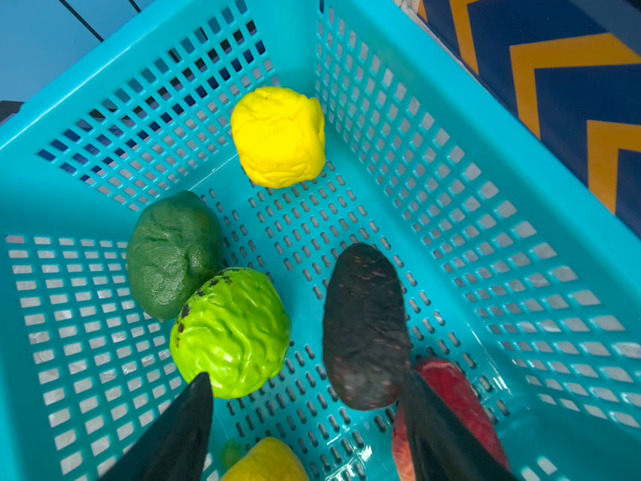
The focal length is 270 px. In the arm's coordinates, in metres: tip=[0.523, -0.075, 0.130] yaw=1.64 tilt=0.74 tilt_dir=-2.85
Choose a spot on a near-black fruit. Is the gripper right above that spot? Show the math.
Near-black fruit: at (365, 327)
Where the gripper would land: (330, 359)
Error right in the image ~ 0.020 m
Error up in the image ~ 0.017 m
Image right, in the arm's axes = (cos(yaw), sin(yaw)) = (cos(1.64), sin(1.64)) = (-0.069, 0.998)
Image up, in the arm's axes = (-sin(yaw), cos(yaw)) = (-0.998, -0.069)
Move = error right * image right + error up * image up = 0.020 * (-0.069, 0.998) + 0.017 * (-0.998, -0.069) = (-0.018, 0.019) m
New position = tip + move = (0.523, -0.075) + (-0.018, 0.019) = (0.505, -0.056) m
Distance to move = sqrt((-0.018)**2 + 0.019**2) = 0.026 m
Lined up (within 0.02 m)? 0.026 >= 0.02, so no
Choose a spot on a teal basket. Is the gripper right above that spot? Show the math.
Teal basket: at (474, 204)
Where the gripper would land: (330, 359)
Error right in the image ~ 0.076 m
Error up in the image ~ 0.074 m
Image right, in the arm's axes = (cos(yaw), sin(yaw)) = (cos(1.64), sin(1.64)) = (-0.069, 0.998)
Image up, in the arm's axes = (-sin(yaw), cos(yaw)) = (-0.998, -0.069)
Move = error right * image right + error up * image up = 0.076 * (-0.069, 0.998) + 0.074 * (-0.998, -0.069) = (-0.079, 0.071) m
New position = tip + move = (0.523, -0.075) + (-0.079, 0.071) = (0.444, -0.004) m
Distance to move = sqrt((-0.079)**2 + 0.071**2) = 0.106 m
Lined up (within 0.02 m)? 0.106 >= 0.02, so no
